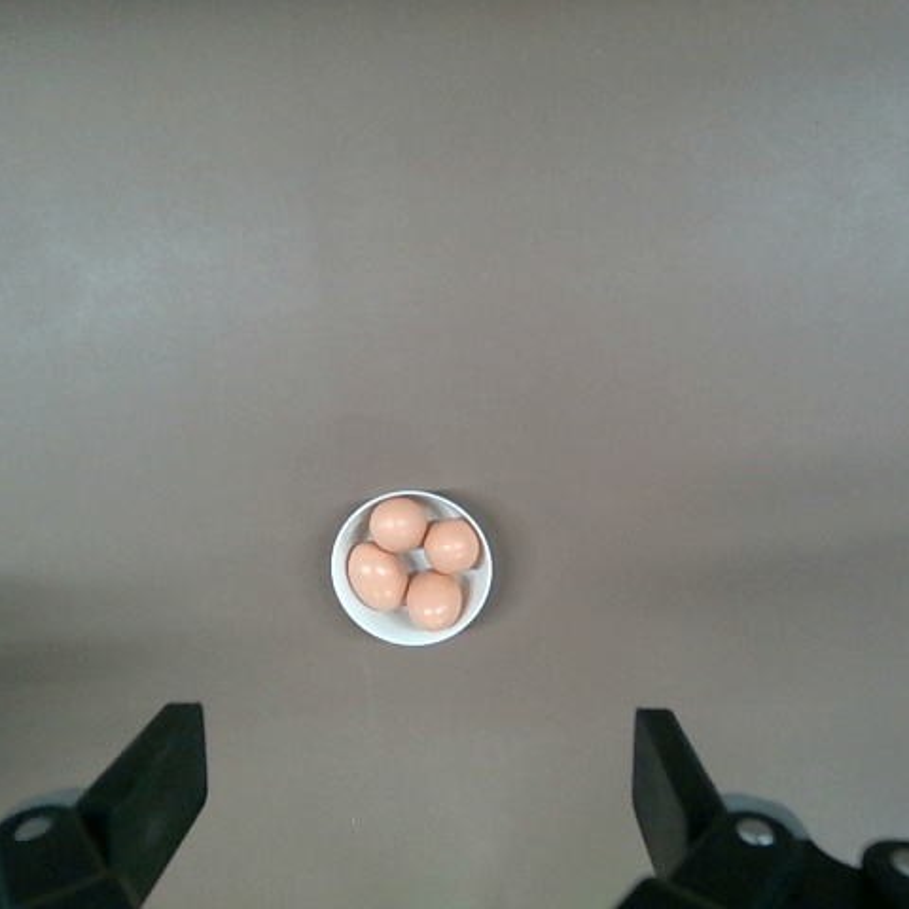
Query: how far ahead along the gripper direction is the white bowl at (391, 625)
[A] 38.2cm
[B] 22.6cm
[C] 64.4cm
[D] 13.4cm
Result: A
Query: Sideways move to line up with the white bowl at (391, 625), please.
[A] 4.8cm left
[B] 4.8cm right
Result: A
